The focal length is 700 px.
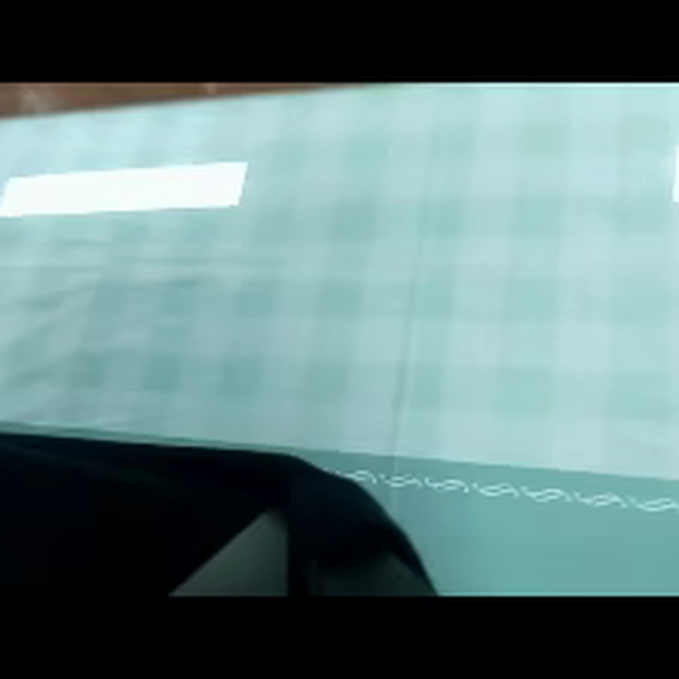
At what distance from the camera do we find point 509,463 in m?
0.517

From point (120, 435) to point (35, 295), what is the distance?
0.199 m

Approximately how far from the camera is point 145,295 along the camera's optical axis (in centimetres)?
66.5

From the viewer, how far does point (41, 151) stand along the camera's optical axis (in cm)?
77.1

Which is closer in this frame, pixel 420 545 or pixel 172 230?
pixel 420 545

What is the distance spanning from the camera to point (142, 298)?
26.16 inches

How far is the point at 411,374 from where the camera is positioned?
22.25 inches

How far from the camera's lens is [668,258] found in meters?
0.551

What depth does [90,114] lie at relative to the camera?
2.539ft

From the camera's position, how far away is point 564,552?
0.482 metres

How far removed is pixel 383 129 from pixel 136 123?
0.899 feet

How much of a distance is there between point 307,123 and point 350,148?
0.056 meters

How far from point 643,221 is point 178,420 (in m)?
0.410

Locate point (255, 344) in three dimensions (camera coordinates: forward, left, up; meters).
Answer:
(0.613, 0.074, -0.004)

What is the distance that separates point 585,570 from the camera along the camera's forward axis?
18.65 inches

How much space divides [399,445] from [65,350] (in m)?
0.341

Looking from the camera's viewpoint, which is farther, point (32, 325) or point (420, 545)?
point (32, 325)

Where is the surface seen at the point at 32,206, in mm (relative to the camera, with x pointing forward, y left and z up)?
(745, 331, 144)

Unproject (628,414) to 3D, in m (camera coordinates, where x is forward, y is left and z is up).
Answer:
(0.511, -0.205, -0.054)

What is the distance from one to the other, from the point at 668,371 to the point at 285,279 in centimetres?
31.4
